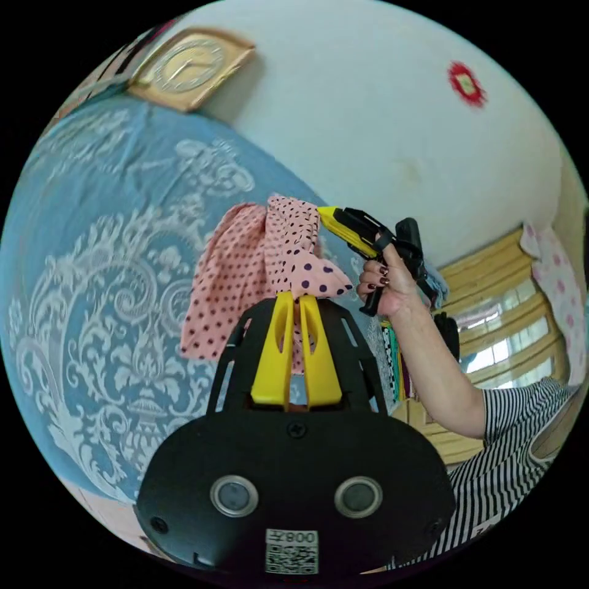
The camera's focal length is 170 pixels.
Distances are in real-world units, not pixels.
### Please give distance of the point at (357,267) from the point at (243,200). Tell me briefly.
Around 77.7 cm.

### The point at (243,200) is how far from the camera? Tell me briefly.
I'd estimate 48.3 cm.

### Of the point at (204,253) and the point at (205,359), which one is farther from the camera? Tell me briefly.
The point at (204,253), I'd say.

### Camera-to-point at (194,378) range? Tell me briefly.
23.9 cm from the camera.

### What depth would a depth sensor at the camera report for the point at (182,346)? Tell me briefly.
Its depth is about 24.3 cm.

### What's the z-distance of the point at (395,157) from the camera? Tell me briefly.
74.6 cm, roughly.

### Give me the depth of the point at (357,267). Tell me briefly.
About 102.3 cm.

